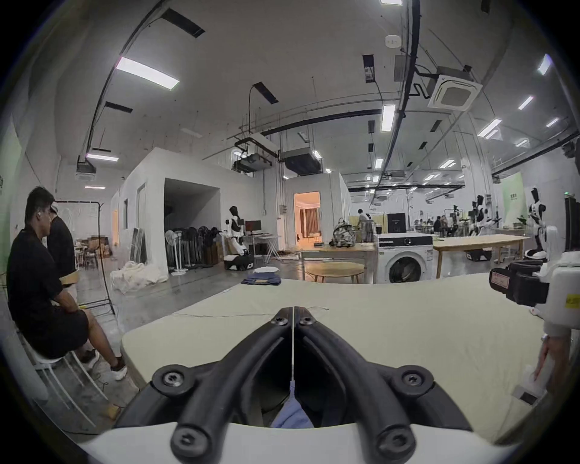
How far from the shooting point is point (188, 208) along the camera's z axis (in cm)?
566.8

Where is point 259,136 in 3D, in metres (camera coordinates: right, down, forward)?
(-0.826, -2.521, 4.058)

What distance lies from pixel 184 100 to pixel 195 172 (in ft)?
8.977

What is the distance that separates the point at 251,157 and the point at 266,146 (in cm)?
115.5

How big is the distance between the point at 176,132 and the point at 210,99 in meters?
2.438

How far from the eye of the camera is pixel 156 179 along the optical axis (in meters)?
3.123

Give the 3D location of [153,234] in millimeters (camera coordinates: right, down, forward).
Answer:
(-3100, 57, 3121)

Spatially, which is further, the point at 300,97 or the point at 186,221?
the point at 186,221

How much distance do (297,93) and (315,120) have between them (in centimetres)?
173.2

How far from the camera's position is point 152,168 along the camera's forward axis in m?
3.009

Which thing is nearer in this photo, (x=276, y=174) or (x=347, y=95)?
(x=347, y=95)

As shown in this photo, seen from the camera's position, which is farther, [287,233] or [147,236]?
[287,233]

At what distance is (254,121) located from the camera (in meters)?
5.761

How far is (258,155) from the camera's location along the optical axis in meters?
5.540

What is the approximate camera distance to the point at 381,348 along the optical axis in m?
0.444

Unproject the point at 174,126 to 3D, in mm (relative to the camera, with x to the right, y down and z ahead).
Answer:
(-4556, -4159, 4922)

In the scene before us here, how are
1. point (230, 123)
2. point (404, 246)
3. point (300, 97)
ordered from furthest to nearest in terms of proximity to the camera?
point (230, 123)
point (300, 97)
point (404, 246)

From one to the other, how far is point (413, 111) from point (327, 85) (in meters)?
3.624

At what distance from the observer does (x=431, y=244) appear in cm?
131.0

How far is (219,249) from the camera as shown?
4938mm

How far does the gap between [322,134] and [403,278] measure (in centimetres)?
748.5

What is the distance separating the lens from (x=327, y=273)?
74.20 inches

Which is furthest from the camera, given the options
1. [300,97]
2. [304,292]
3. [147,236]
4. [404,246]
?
[300,97]
